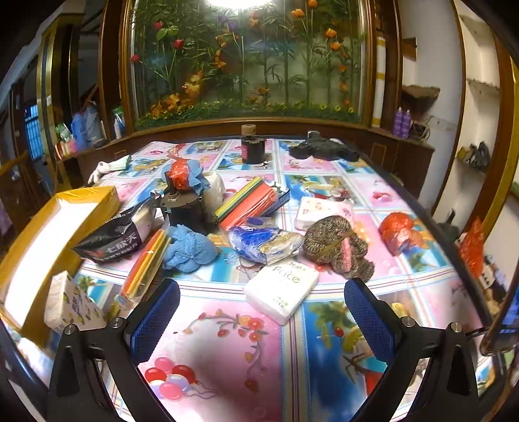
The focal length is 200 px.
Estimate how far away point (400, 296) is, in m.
0.175
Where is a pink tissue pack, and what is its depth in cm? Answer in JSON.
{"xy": [321, 209], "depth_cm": 26.3}
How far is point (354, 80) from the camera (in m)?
1.063
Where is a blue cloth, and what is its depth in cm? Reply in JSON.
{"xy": [188, 248], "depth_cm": 19.3}
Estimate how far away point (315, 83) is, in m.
1.119
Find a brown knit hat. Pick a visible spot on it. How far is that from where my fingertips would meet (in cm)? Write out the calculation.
Where the fingertips would meet: pixel (264, 278), depth ~ 12.9 cm
Brown knit hat: pixel (336, 247), depth ~ 19.7 cm
Forward = object depth - fingertip depth = 19.7 - 12.9 = 6.8 cm
Right of the fingertips ~ 7.5 cm
Down from the fingertips ~ -1.2 cm
Straight-line distance = sqrt(forward**2 + right**2 + down**2) = sqrt(6.8**2 + 7.5**2 + (-1.2)**2) = 10.2 cm
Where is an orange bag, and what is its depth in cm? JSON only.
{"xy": [397, 232], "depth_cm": 21.8}
